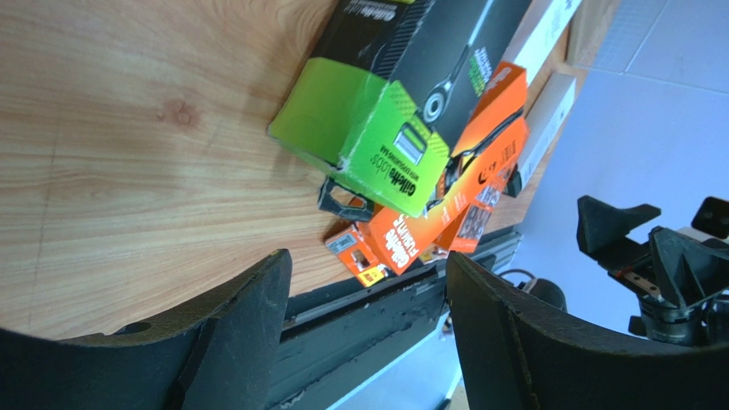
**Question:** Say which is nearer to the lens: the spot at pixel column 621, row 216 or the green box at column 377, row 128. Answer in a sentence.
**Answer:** Looking at the spot at pixel column 621, row 216 and the green box at column 377, row 128, the camera sits closer to the green box at column 377, row 128.

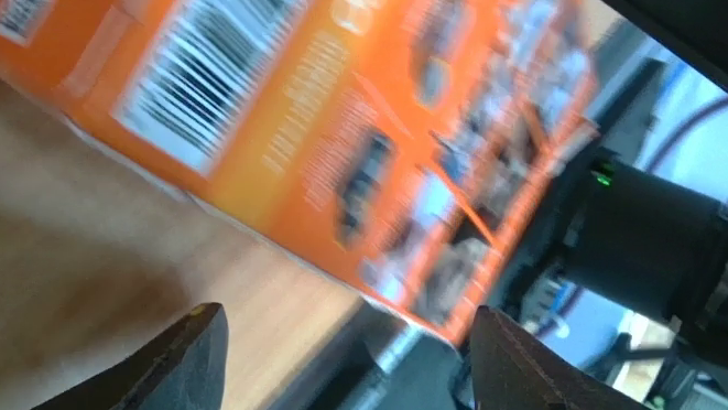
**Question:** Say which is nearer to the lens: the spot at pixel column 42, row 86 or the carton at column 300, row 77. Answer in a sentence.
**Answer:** Looking at the spot at pixel column 42, row 86 and the carton at column 300, row 77, the camera sits closer to the spot at pixel column 42, row 86.

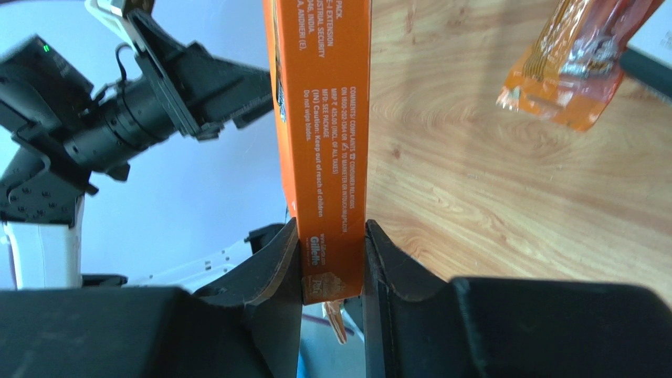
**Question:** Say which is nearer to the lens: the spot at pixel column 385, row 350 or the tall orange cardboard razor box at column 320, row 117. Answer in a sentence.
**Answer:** Looking at the spot at pixel column 385, row 350 and the tall orange cardboard razor box at column 320, row 117, the camera sits closer to the spot at pixel column 385, row 350.

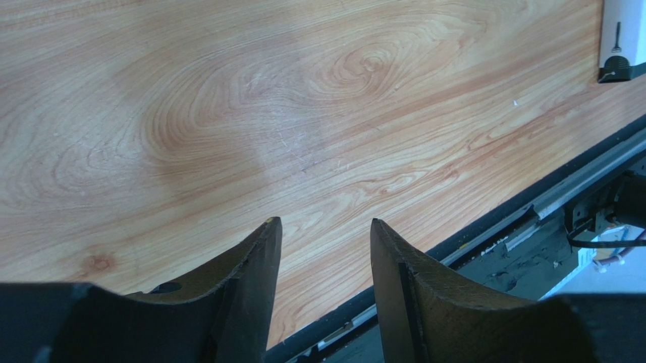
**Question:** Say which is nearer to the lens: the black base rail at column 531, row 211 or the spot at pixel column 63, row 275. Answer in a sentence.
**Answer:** Looking at the black base rail at column 531, row 211 and the spot at pixel column 63, row 275, the camera sits closer to the spot at pixel column 63, row 275.

